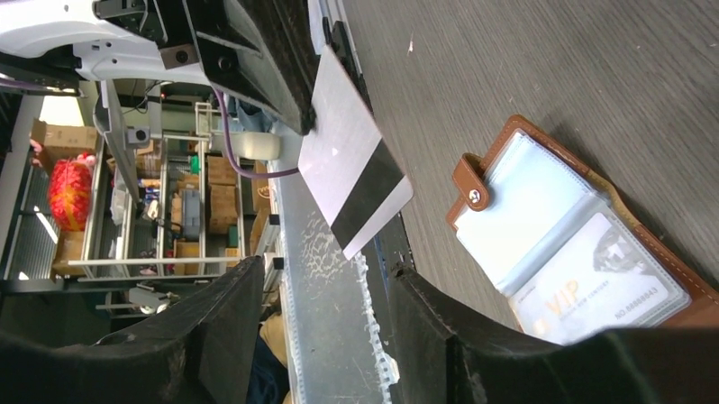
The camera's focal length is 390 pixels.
Q: Am I to the right of the card holder at pixel <698, 316>, meaning I should slide left?
[A] No
[B] Yes
A: A
Q: Estimate depth: the card holder at pixel <698, 316>.
[A] 0.169 m
[B] 0.284 m
A: A
